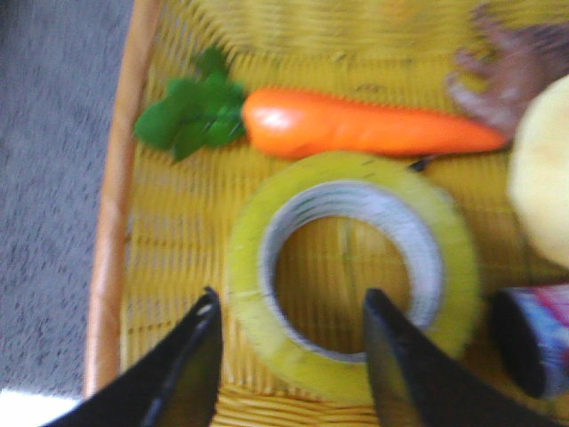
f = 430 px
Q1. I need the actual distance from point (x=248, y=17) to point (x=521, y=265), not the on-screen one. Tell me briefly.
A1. Between point (x=248, y=17) and point (x=521, y=265), the distance is 0.219 meters.

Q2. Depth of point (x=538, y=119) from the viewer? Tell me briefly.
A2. Point (x=538, y=119) appears at a camera distance of 0.235 meters.

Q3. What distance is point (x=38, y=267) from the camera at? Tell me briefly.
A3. The z-distance from the camera to point (x=38, y=267) is 0.263 meters.

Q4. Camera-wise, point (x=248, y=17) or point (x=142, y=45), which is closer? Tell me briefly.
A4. In the comparison between point (x=248, y=17) and point (x=142, y=45), the closer to the camera is point (x=142, y=45).

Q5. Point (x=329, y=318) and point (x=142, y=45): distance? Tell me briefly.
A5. The distance of point (x=329, y=318) from point (x=142, y=45) is about 0.178 meters.

